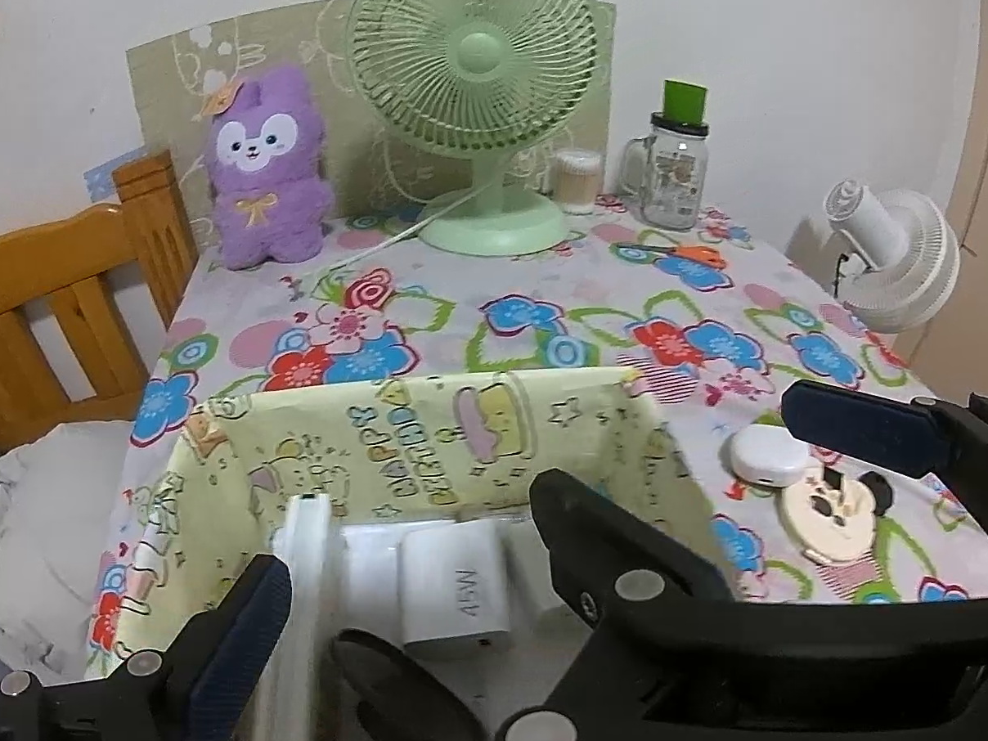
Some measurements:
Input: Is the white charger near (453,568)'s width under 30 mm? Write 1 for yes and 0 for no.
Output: 0
